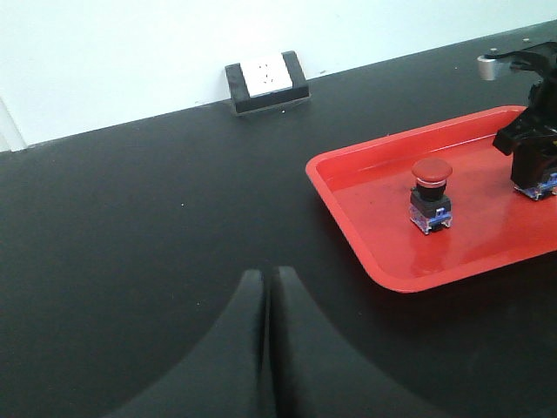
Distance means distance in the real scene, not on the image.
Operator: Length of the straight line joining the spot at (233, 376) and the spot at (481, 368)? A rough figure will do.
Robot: 34 cm
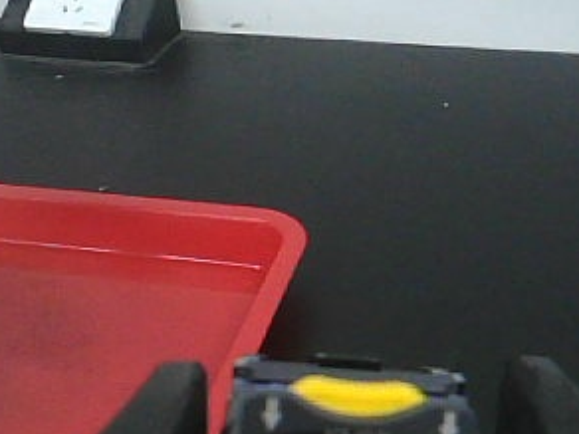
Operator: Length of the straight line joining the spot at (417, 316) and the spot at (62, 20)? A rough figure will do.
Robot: 51 cm
